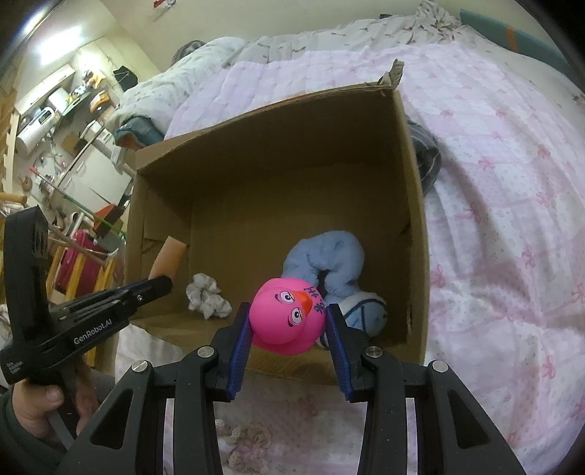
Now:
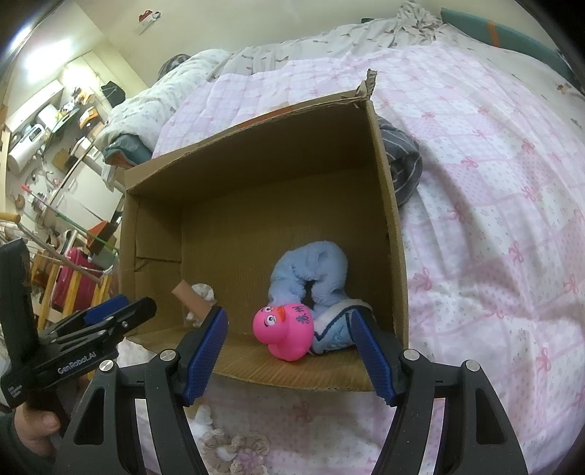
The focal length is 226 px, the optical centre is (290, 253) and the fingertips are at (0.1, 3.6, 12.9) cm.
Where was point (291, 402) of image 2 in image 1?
[297, 395]
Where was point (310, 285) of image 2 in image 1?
[324, 275]
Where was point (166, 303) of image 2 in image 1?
[177, 285]
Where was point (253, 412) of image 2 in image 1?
[256, 403]
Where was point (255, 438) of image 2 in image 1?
[257, 430]
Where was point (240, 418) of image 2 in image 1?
[242, 409]
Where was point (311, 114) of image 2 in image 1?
[335, 100]
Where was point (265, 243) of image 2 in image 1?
[279, 231]
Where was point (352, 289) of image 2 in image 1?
[365, 282]
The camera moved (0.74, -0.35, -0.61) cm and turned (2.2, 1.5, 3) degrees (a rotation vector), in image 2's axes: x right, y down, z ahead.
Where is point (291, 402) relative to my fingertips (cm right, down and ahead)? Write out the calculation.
In image 1: (297, 395)
Lens distortion: too large to triangulate
Estimated depth ≈ 18.0 cm
Right of the camera ≈ 0.1 cm
Down from the camera ≈ 14.2 cm
Offset = (right, down, depth) - fingertips = (0.1, 14.2, 18.0) - (0.1, 3.6, 12.9) = (0.0, 10.6, 5.1) cm
Between the fingers? no
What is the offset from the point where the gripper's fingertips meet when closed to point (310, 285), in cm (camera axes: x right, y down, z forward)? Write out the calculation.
In image 1: (324, 275)
Lens distortion: small
Corrected for the turn = (324, 275) rotated by (-2.2, -1.5, -3) degrees = (319, 282)
Parallax in x = 319 - 310 = 9 px, too small to triangulate
Estimated depth ≈ 20.4 cm
Right of the camera = (x - centre x) * depth / focal length = (310 - 290) * 20.4 / 226 = 1.8 cm
Down from the camera = (y - centre y) * depth / focal length = (285 - 253) * 20.4 / 226 = 2.9 cm
Offset = (right, down, depth) - fingertips = (1.8, 2.9, 20.4) - (0.1, 3.6, 12.9) = (1.7, -0.7, 7.5) cm
Between the fingers? no
